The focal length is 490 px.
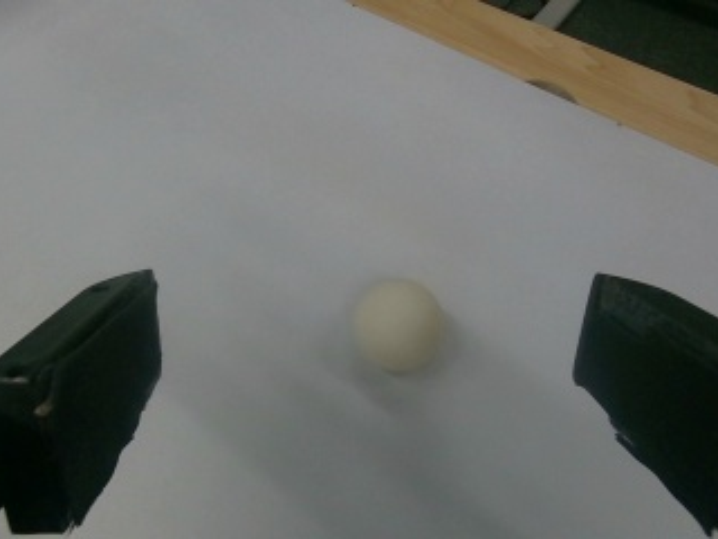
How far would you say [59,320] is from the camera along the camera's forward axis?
0.224 ft

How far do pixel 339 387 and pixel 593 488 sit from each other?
114 millimetres

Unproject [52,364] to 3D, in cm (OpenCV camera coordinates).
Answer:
(-3.9, 1.2, 5.9)

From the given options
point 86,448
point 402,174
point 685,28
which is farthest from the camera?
point 685,28

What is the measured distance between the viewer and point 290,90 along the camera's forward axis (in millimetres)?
315

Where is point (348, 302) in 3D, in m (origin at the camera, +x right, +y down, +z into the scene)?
(-0.006, 0.016, 0.244)

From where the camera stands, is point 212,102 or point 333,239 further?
point 212,102

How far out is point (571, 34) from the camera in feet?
4.607

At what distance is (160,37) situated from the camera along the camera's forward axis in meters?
0.330

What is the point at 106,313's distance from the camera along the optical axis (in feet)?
0.232

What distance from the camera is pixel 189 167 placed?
27.6cm

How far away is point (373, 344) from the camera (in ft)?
0.672

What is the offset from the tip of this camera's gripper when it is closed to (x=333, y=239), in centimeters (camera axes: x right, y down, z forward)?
(-1.3, -2.3, 14.9)

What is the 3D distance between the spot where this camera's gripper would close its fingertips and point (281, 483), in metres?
0.124

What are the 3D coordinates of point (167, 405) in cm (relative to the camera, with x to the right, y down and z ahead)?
(-8.5, 6.0, 21.0)

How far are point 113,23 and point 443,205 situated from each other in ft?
0.878

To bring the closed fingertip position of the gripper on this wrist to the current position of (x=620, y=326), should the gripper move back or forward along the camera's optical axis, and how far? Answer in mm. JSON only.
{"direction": "back", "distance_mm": 30}

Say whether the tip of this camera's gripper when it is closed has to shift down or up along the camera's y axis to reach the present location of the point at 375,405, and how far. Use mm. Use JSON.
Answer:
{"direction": "down", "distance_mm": 55}

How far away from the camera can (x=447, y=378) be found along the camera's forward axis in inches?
9.06

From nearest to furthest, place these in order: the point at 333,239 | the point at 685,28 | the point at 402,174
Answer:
the point at 333,239 < the point at 402,174 < the point at 685,28

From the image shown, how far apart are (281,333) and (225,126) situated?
0.462 feet

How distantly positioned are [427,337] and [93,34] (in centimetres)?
31.2

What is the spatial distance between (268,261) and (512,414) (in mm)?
137

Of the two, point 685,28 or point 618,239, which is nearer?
point 618,239

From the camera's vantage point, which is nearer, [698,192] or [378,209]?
[378,209]

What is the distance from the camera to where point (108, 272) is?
23.8 centimetres

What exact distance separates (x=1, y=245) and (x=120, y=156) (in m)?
0.080
